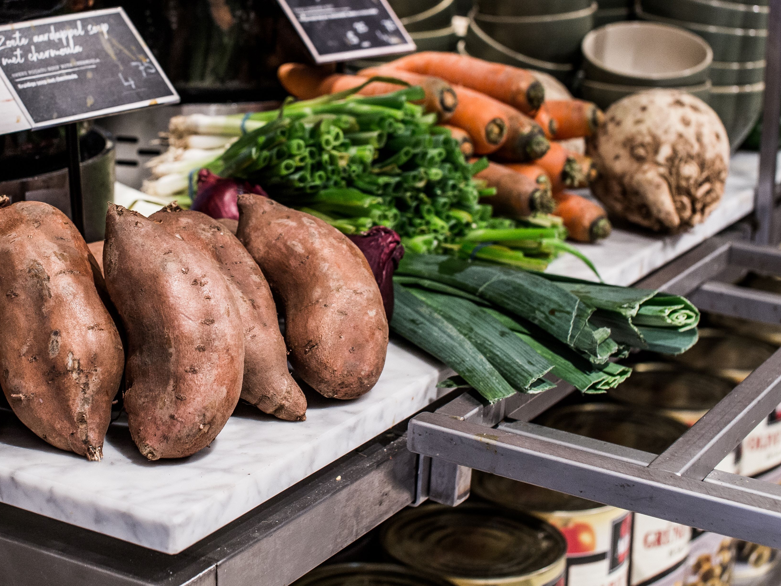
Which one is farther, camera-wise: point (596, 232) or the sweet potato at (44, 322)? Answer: point (596, 232)
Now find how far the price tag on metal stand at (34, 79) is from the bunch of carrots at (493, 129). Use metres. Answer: 0.52
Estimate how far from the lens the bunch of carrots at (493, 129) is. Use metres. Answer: 1.75
